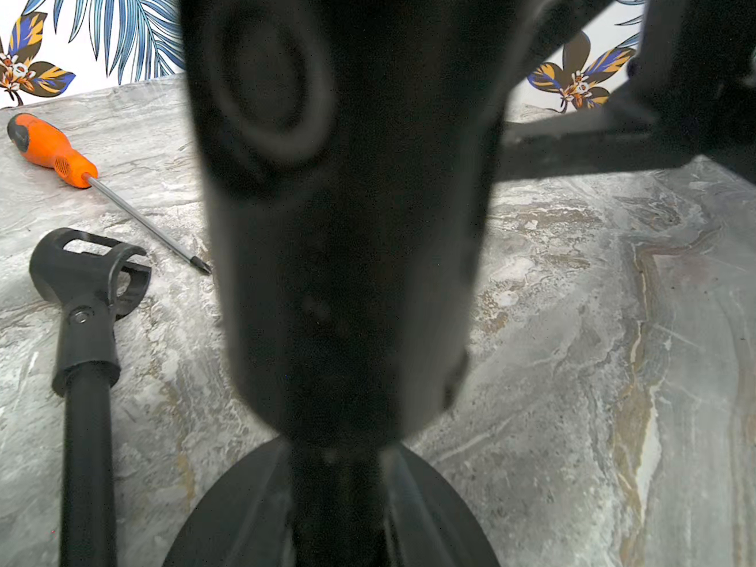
**Does the screwdriver lie closer than 6 in to the tips of the claw? Reply YES or NO.**
NO

